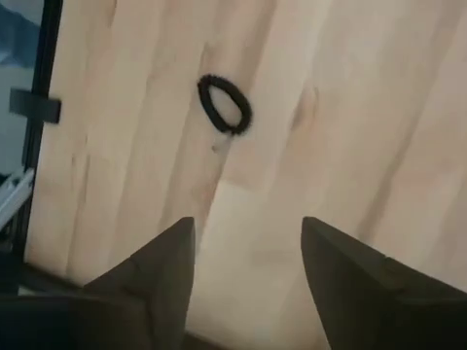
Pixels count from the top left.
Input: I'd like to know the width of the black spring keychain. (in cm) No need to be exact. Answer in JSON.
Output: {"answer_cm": 4}
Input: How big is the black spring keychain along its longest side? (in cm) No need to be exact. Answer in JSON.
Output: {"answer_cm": 6}
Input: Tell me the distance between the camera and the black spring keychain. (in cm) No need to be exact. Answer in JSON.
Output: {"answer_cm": 28}
